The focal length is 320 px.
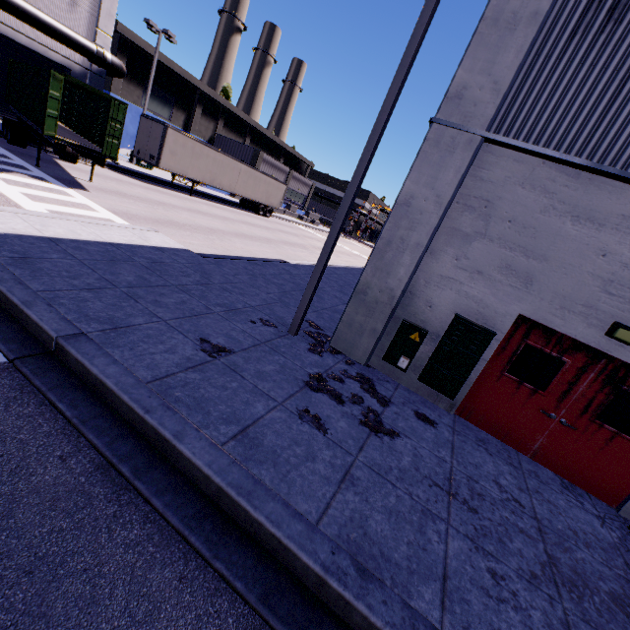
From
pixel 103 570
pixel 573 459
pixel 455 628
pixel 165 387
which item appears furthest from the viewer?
pixel 573 459

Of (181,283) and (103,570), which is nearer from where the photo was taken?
(103,570)

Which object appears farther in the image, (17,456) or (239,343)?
(239,343)

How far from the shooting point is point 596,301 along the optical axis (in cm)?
531

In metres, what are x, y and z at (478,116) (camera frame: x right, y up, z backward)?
(2.87, 3.48, -5.52)

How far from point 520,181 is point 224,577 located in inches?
273

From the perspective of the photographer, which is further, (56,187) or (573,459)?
(56,187)

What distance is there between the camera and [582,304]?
17.7ft

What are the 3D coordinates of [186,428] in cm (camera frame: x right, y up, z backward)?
(-139, -123, -341)

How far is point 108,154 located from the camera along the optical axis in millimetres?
12047

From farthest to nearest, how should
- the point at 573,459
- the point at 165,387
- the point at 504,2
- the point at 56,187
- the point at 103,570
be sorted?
the point at 56,187
the point at 573,459
the point at 504,2
the point at 165,387
the point at 103,570

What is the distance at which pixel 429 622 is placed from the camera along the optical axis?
2.59 meters

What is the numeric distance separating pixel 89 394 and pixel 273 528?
2537mm

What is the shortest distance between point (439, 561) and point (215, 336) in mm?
4377

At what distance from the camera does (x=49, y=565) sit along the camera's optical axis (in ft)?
7.25

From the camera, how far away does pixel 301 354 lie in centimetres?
624

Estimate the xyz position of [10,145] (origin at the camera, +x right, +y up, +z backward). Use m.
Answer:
(-14.38, 8.01, -14.87)

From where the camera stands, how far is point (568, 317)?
5496 mm

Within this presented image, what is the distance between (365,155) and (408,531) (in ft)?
19.0

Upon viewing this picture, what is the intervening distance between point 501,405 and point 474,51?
21.1 ft

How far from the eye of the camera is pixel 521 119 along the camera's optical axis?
545 cm

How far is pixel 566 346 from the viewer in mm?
5648

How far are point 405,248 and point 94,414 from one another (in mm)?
5639
